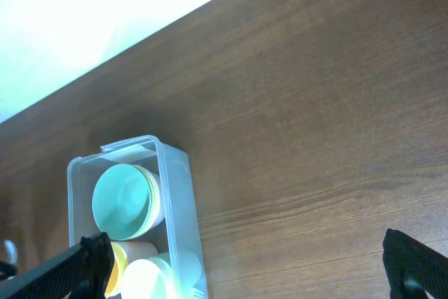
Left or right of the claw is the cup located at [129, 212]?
Left
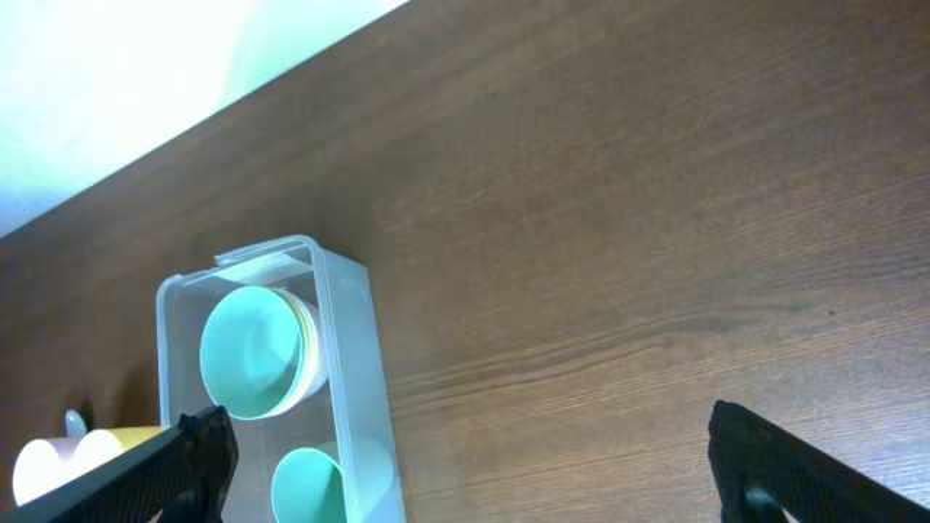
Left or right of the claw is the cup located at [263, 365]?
Left
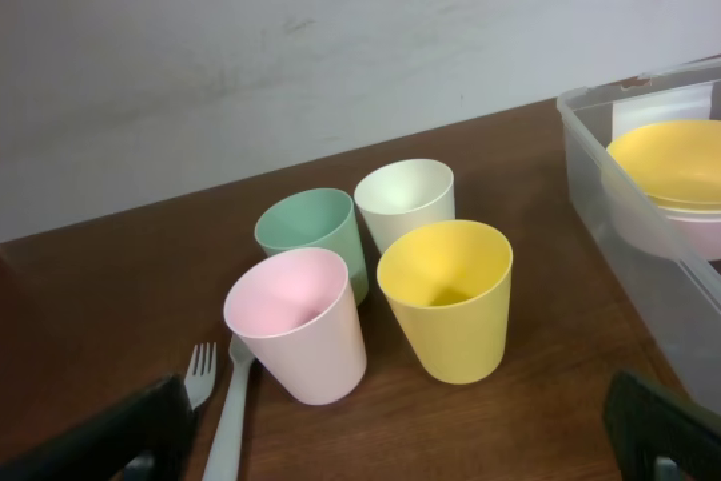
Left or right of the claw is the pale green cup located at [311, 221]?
Left
